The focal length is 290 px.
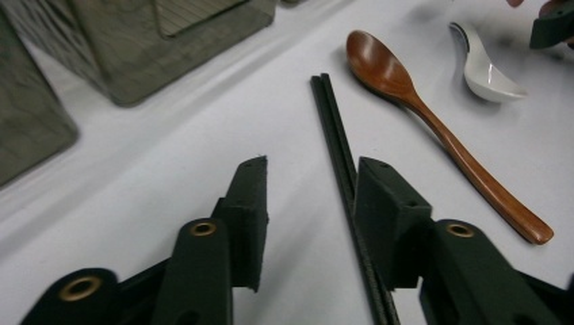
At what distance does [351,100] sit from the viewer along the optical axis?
0.210 m

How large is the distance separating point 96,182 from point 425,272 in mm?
151

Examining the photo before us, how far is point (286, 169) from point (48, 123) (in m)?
0.119

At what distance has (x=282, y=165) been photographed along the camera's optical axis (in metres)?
0.169

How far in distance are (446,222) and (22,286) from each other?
15.6cm

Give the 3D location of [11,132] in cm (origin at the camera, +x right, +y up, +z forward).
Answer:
(-11.9, 1.3, 12.6)

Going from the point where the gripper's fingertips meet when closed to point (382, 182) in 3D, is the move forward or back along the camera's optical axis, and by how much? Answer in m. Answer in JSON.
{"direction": "back", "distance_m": 0.031}

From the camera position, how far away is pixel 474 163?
0.182 m

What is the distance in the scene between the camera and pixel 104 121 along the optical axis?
0.168 m

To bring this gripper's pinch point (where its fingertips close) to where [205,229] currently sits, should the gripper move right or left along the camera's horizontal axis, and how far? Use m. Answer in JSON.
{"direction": "left", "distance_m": 0.029}

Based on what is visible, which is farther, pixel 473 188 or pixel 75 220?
pixel 473 188

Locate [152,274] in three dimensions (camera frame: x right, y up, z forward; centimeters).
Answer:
(-3.0, -2.5, 6.5)

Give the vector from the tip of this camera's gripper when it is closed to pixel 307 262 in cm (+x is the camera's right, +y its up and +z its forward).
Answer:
(0.0, -4.0, 2.7)

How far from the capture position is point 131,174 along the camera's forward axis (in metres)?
0.152

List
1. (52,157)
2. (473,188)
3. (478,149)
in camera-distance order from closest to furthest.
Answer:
(52,157), (473,188), (478,149)

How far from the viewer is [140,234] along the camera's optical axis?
5.34 inches

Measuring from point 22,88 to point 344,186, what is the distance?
0.154 metres

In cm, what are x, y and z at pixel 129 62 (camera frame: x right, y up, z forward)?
(-8.4, 5.3, 15.6)

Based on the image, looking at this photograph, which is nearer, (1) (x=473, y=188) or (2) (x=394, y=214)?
(2) (x=394, y=214)

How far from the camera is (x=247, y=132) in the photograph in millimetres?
179

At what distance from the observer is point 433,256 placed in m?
0.068

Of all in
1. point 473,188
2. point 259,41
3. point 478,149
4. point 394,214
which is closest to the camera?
point 394,214

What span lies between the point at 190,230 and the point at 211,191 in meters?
0.087

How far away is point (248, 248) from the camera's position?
75 millimetres

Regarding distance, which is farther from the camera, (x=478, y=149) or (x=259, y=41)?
(x=259, y=41)

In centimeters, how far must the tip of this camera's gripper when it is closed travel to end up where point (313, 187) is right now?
5.2

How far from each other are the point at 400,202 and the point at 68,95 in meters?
0.194
